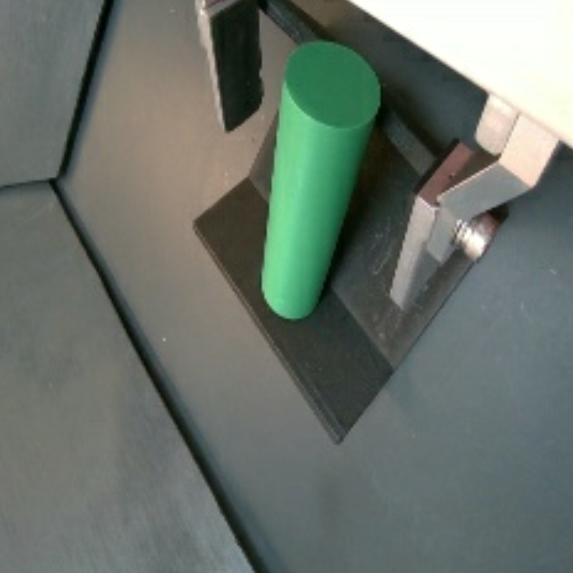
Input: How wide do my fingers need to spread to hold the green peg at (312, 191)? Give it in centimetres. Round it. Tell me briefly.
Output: Side to side, the width of the green peg at (312, 191) is about 3 cm.
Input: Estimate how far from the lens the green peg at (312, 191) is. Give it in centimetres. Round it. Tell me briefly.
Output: In camera coordinates, the green peg at (312, 191) has a depth of 14 cm.
